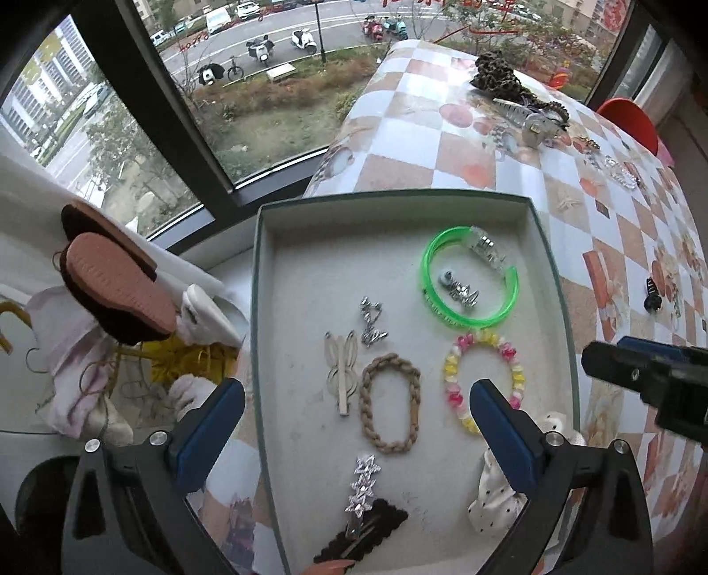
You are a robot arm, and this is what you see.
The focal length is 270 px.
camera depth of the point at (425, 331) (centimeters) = 18.1
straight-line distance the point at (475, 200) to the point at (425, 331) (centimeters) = 10.5
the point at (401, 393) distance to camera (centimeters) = 17.0
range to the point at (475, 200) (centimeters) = 18.2
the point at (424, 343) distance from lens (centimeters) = 17.8
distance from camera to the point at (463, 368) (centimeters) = 17.3
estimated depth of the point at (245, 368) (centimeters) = 18.8
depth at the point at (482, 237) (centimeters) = 18.5
